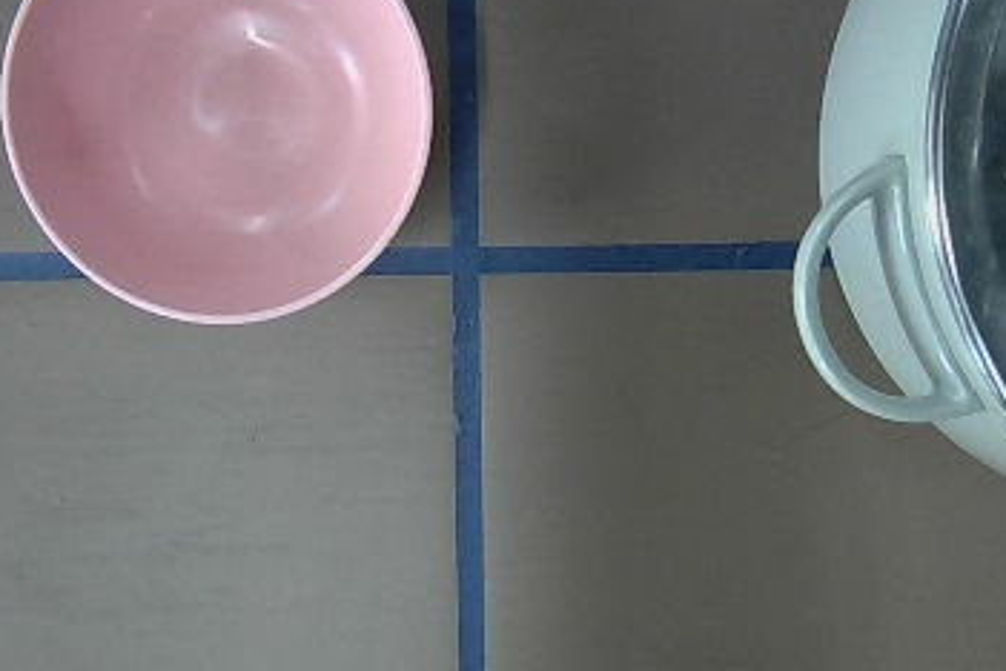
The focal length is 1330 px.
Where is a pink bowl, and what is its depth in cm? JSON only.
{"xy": [216, 78], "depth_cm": 45.8}
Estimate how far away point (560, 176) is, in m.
0.47
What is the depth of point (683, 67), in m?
0.47
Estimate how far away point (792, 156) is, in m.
0.47
